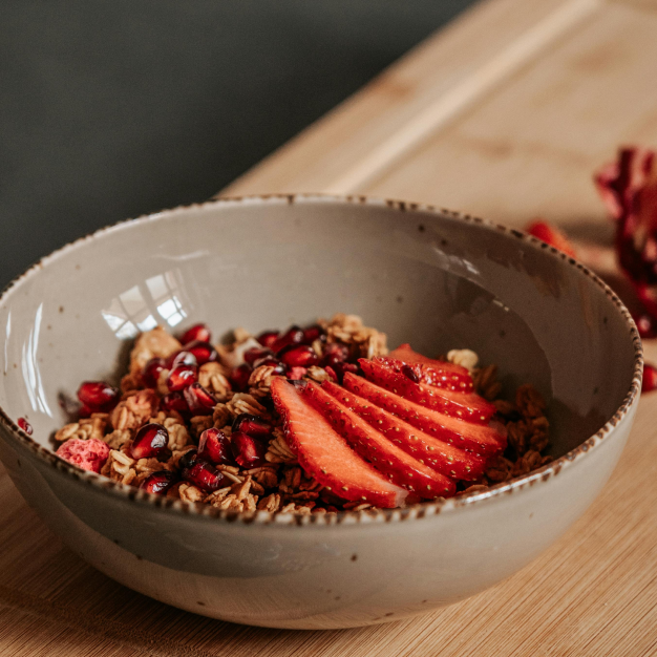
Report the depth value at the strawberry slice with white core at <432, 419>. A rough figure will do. roughly 48 cm
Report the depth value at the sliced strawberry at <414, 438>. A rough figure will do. roughly 47 cm
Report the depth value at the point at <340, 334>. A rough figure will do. roughly 53 cm
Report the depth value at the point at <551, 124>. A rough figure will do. roughly 72 cm
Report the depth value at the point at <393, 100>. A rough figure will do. roughly 72 cm
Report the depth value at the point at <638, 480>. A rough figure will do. roughly 52 cm
